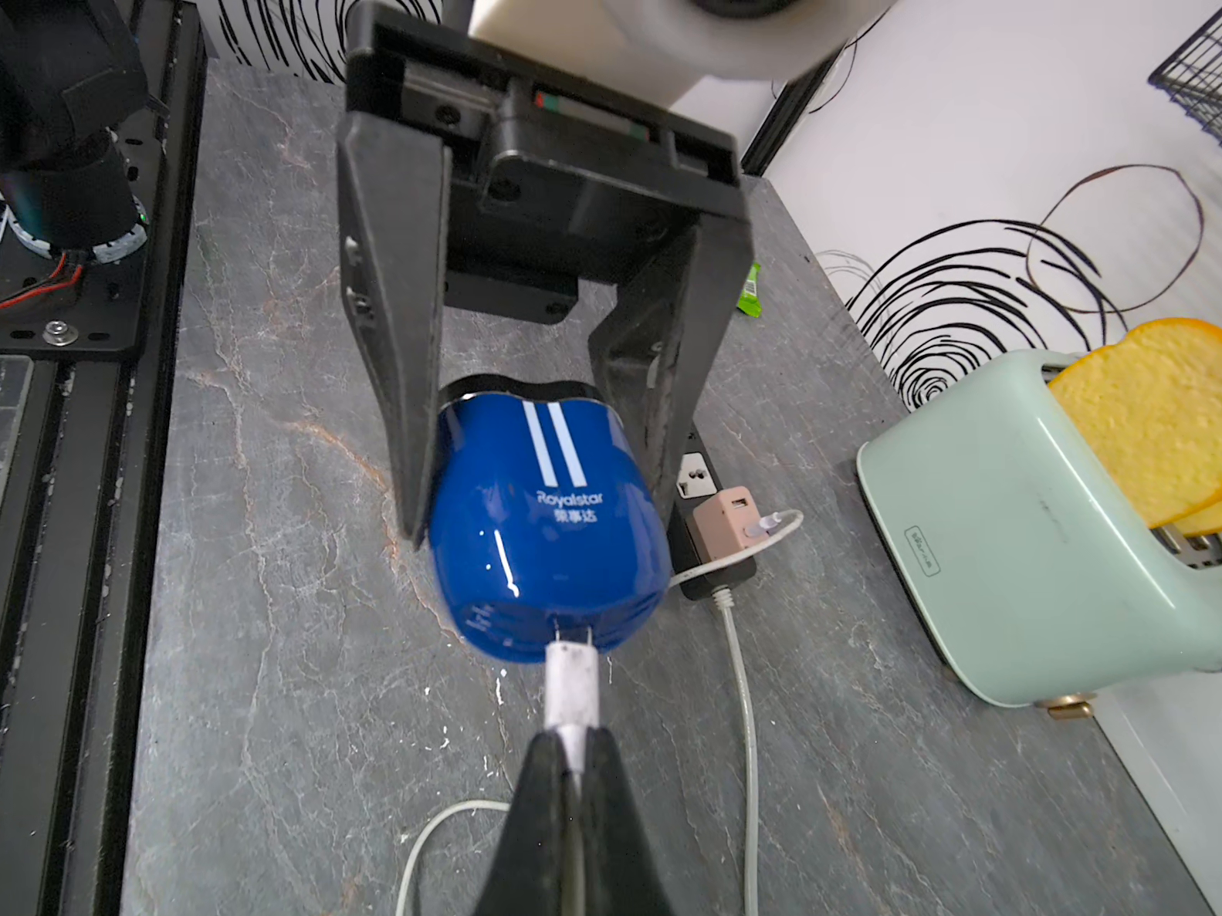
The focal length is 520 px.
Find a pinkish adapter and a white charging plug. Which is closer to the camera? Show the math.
Pinkish adapter: pixel (724, 513), depth ≈ 33.2 cm
White charging plug: pixel (572, 672), depth ≈ 9.9 cm
Comparison: 9.9 < 33.2
Closer: white charging plug
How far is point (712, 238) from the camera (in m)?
0.132
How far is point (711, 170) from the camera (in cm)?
14.5
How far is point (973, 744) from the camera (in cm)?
40.5
